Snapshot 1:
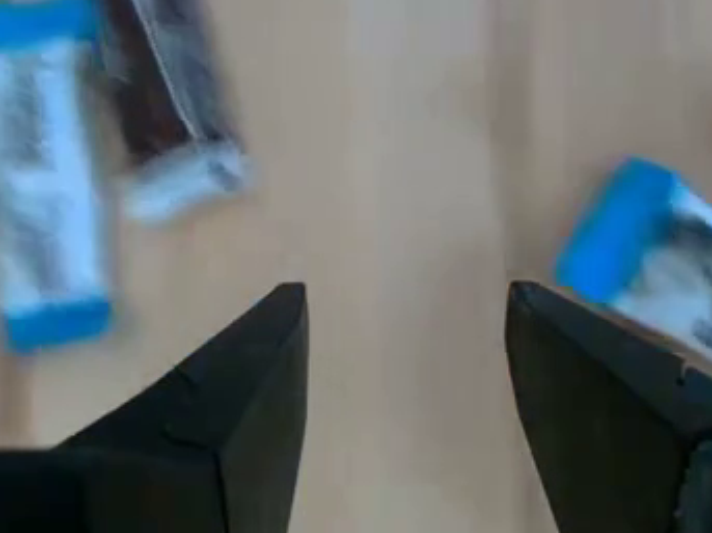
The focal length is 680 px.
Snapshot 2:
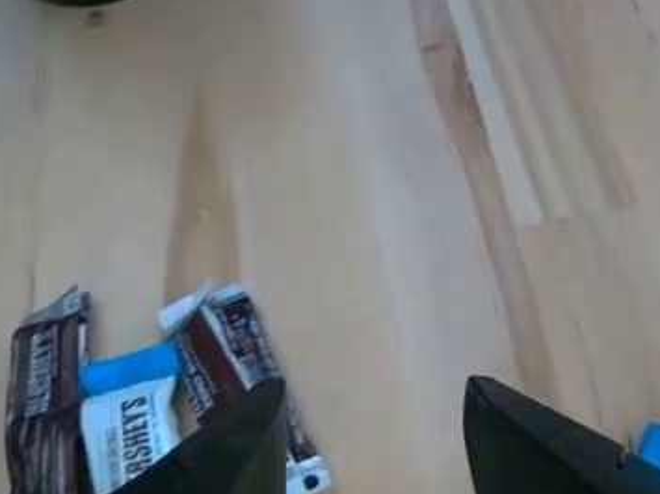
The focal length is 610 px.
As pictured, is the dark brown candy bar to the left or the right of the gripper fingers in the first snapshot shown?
left
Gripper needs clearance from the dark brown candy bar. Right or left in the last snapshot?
right
